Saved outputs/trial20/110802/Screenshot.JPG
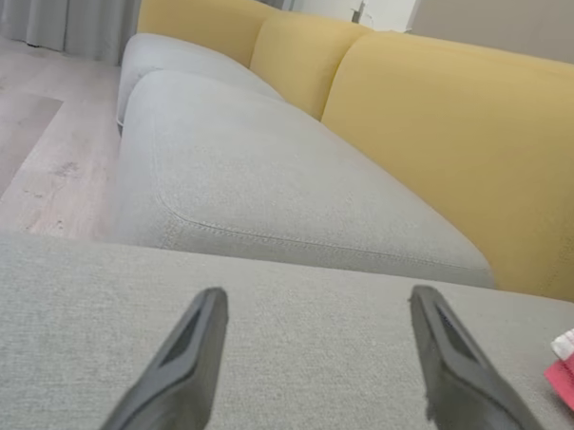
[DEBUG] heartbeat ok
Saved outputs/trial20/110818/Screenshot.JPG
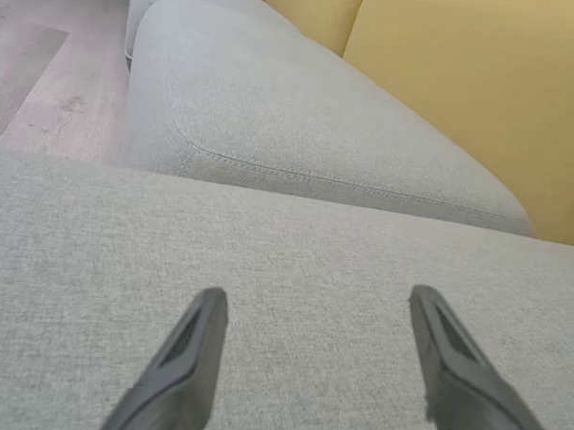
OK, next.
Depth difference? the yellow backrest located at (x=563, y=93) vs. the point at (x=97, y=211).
48.3 centimetres, approximately.
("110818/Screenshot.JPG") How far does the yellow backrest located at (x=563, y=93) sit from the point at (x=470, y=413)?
Somewhere around 80.5 centimetres.
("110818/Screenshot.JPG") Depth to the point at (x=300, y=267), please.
Close to 24.6 centimetres.
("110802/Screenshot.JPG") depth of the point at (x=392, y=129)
It's 120.9 centimetres away.
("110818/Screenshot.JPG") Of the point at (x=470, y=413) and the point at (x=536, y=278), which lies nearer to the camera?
The point at (x=470, y=413) is closest.
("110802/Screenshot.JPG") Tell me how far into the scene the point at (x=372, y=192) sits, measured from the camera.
I'd estimate 78.2 centimetres.
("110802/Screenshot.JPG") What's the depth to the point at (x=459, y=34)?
About 154.7 centimetres.
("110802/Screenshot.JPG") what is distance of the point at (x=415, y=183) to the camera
The depth is 105.7 centimetres.
